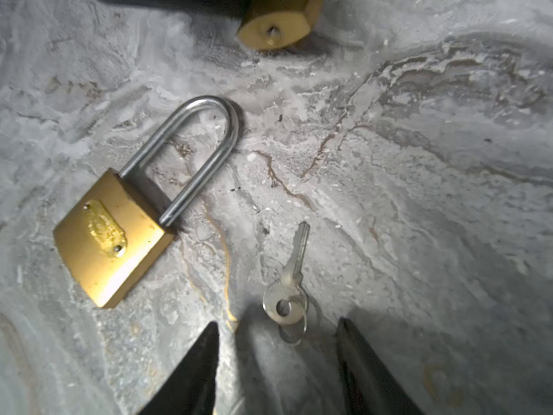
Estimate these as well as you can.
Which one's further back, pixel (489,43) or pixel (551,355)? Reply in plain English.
It's pixel (489,43).
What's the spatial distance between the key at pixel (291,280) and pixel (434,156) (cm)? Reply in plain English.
My estimate is 8.8 centimetres.
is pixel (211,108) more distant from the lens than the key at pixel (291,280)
Yep.
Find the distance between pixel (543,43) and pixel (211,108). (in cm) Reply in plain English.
About 17.8 centimetres.
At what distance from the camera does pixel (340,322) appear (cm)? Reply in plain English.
Maybe 9.4 centimetres.
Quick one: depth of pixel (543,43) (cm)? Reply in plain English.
Roughly 11.2 centimetres.
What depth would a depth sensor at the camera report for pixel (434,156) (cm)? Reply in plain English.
11.0 centimetres, roughly.
